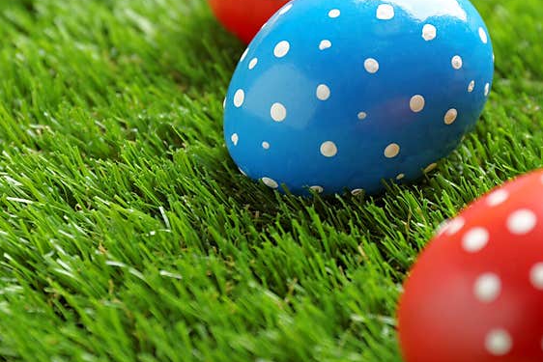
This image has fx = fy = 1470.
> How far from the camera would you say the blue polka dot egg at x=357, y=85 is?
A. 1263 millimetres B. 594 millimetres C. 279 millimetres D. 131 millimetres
C.
